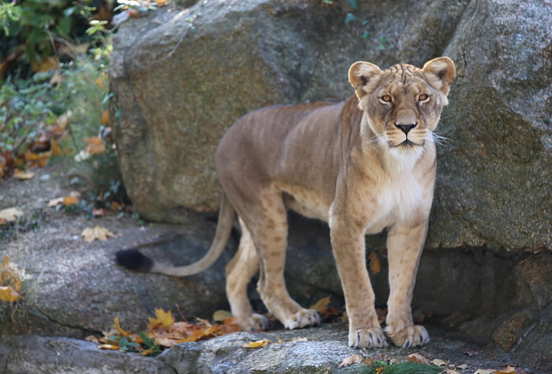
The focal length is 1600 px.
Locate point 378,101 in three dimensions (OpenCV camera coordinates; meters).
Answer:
(0.57, -0.47, 8.86)

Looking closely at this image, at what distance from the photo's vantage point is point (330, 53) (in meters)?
12.2

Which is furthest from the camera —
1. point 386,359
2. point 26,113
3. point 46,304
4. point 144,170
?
point 26,113

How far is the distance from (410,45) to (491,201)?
211 cm

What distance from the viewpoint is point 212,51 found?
40.1 ft

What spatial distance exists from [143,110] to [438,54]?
2.95m

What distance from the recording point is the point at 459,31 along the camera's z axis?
1042 centimetres

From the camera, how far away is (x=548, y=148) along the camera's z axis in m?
9.01

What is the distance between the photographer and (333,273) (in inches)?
474

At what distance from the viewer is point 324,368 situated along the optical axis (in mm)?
8483

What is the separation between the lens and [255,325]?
11.3m

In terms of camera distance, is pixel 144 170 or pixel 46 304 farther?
pixel 144 170

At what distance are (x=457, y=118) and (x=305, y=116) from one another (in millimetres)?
1237

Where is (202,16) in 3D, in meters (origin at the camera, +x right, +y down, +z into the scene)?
(-0.57, -1.33, 12.52)

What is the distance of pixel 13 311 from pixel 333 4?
3.58 metres

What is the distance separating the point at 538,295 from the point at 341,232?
1.20 meters

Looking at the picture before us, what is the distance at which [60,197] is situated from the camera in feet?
45.7

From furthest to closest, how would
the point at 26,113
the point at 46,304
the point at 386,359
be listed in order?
the point at 26,113
the point at 46,304
the point at 386,359

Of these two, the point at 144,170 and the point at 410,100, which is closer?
the point at 410,100

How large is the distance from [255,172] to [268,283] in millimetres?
766

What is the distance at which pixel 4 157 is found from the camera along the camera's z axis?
1526 cm

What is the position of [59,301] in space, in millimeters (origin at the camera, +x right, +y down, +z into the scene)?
(-1490, 788, 11030)

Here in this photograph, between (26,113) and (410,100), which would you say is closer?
(410,100)
